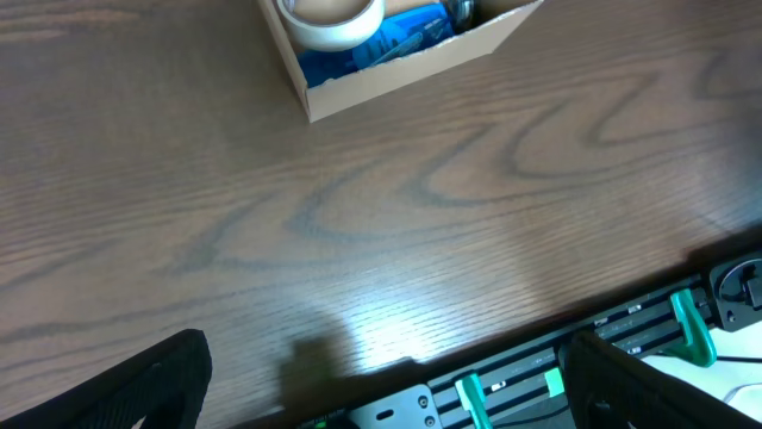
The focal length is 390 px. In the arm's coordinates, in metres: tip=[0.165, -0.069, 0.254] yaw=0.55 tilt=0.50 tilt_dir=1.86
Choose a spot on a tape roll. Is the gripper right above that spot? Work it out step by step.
Tape roll: pixel (331, 37)
Where the gripper would land: (340, 260)
Gap right in the picture ≈ -0.013 m
Gap up in the picture ≈ 0.185 m
Picture right, in the arm's axes = (cos(yaw), sin(yaw)) = (cos(0.55), sin(0.55)) = (0.853, 0.523)
Picture up, in the arm's axes = (-sin(yaw), cos(yaw)) = (-0.523, 0.853)
Move = gap right · picture right + gap up · picture up = -0.013 · (0.853, 0.523) + 0.185 · (-0.523, 0.853) = (-0.108, 0.151) m
New position = tip + move = (0.165, -0.069) + (-0.108, 0.151) = (0.057, 0.082) m
Length of the move = √((-0.108)² + 0.151²) = 0.186 m
Lined up (within 0.02 m)? 0.186 ≥ 0.02, so no
